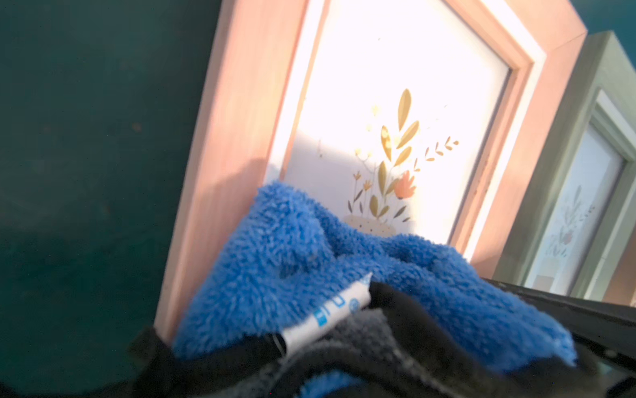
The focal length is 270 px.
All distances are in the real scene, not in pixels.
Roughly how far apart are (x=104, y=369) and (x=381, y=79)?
0.124m

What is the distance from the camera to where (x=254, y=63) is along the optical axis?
0.065 m

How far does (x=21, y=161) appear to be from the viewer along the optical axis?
0.060 metres

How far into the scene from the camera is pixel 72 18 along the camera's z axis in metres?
0.059

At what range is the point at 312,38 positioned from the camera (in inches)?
2.92

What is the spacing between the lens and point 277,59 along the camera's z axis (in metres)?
0.068

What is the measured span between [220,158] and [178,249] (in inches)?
0.92

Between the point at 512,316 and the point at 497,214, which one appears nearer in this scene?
the point at 512,316

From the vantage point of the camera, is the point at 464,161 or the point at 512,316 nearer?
the point at 512,316

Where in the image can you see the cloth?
[299, 257]

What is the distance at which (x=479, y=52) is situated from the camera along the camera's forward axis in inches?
4.46

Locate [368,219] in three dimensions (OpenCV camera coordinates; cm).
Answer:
(2.0, 0.8, 10.7)

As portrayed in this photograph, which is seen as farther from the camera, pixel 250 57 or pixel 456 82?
pixel 456 82

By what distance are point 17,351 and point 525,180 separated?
0.204 m

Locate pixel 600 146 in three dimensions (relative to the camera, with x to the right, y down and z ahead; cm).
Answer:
(17.8, -3.1, 18.1)

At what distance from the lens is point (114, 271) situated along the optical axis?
0.074m

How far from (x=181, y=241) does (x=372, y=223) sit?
0.070 meters

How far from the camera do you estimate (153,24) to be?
66 mm
